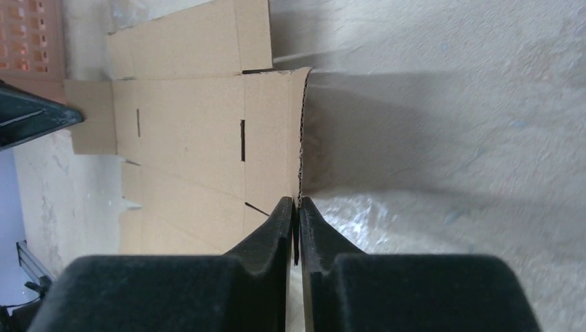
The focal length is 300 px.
> How far is the box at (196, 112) laterally from where the fingertips are? Report lengths in centimetres. Positive means right.
-8.2
> Can you tell how far the box is from the camera? Report lengths in centimetres.
24.6
